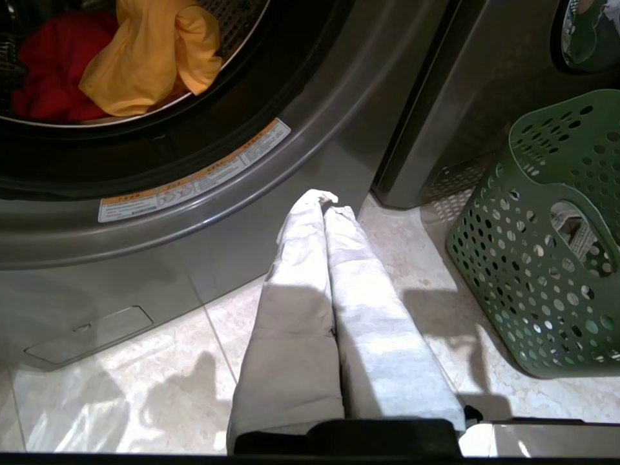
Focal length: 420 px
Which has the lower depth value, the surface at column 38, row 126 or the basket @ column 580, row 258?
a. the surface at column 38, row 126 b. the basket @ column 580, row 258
a
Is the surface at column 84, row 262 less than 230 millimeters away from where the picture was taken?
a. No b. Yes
a
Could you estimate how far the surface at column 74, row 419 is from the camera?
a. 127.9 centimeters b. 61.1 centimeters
b
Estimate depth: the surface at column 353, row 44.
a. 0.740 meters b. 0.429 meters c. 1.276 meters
b
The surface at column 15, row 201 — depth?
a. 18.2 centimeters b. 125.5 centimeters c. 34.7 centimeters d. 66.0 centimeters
c
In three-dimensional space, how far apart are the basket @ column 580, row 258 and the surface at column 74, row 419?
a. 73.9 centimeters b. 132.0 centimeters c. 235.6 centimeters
a
